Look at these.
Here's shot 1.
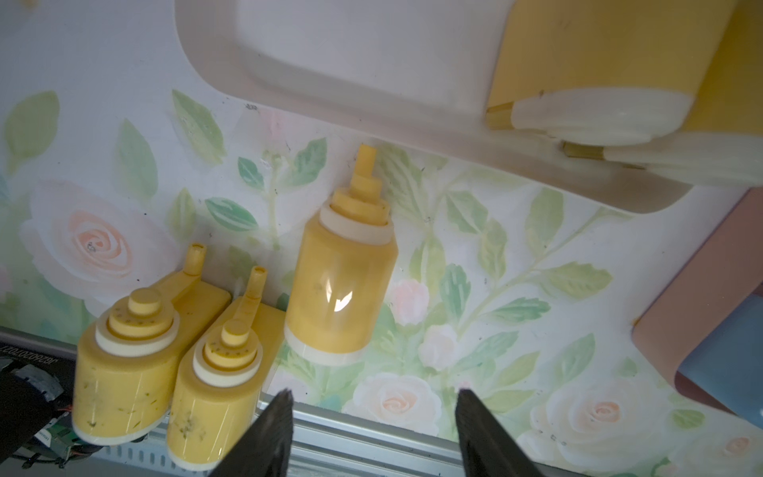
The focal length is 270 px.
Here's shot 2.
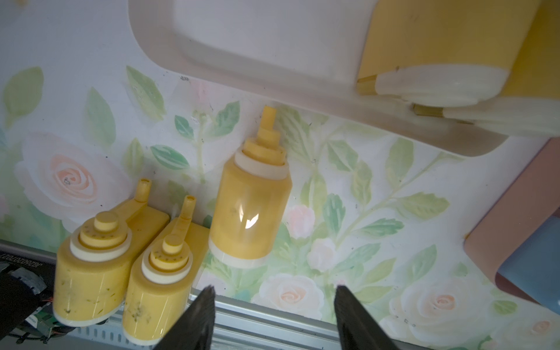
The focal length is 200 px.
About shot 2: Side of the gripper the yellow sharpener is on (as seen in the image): left
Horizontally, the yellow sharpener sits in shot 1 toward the left.
